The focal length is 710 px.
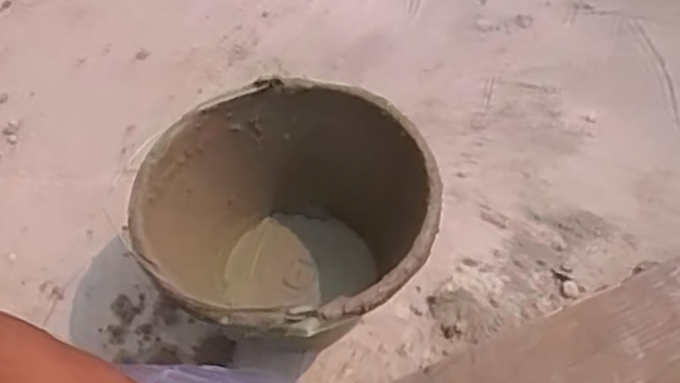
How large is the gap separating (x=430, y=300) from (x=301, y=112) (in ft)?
0.748

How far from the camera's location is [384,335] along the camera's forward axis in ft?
2.318

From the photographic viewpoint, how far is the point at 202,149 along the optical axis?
65.9 centimetres

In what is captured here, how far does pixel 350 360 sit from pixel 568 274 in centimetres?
24.2

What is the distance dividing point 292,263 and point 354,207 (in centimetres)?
8.7

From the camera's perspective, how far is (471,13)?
37.32 inches

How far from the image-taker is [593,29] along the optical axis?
36.23 inches

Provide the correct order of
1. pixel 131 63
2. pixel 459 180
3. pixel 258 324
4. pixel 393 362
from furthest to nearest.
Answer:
pixel 131 63 → pixel 459 180 → pixel 393 362 → pixel 258 324

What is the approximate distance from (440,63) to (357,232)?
0.272 meters

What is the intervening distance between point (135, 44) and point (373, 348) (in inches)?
20.06

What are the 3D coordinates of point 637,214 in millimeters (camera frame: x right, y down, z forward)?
(324, 25, 771)

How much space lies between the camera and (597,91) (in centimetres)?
85.8

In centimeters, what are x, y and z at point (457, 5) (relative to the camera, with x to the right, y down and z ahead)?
(15.8, -24.9, 95.3)

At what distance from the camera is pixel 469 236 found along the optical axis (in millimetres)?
759

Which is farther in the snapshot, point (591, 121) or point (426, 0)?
point (426, 0)

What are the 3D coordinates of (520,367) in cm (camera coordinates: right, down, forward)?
(15.4, 14.9, 60.4)

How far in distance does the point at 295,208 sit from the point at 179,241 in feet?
0.466

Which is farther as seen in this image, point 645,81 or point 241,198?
point 645,81

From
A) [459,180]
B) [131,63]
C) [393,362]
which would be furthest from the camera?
[131,63]

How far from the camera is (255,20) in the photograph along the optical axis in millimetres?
949

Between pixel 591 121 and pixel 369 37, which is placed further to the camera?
pixel 369 37

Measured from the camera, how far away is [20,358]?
32.3cm

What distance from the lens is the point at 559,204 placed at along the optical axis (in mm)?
778
